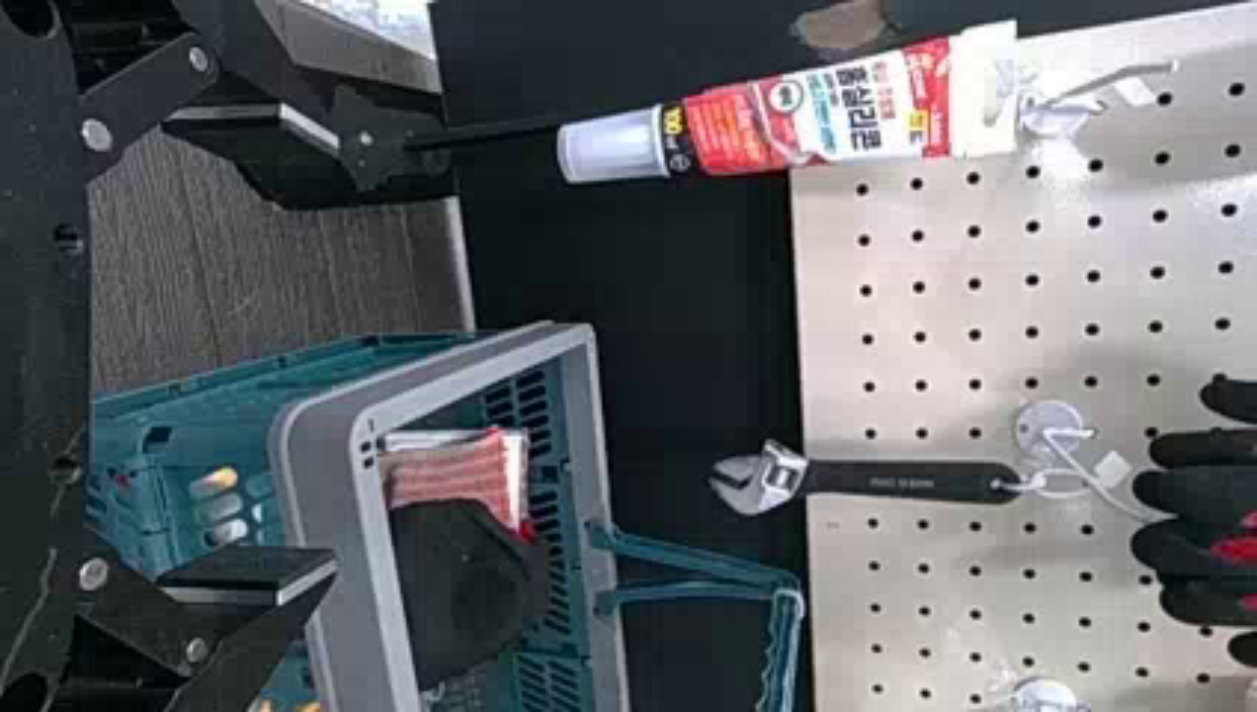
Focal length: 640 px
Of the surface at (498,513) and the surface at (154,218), the surface at (154,218) is lower.
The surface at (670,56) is eighteen centimetres above the work surface.
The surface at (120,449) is six centimetres above the work surface.
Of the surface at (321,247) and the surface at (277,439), the surface at (277,439) is higher.
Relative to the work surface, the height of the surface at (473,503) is nine centimetres.
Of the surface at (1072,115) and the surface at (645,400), the surface at (1072,115) is higher.
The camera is twenty-eight centimetres above the work surface.
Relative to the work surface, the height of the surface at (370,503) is fifteen centimetres.
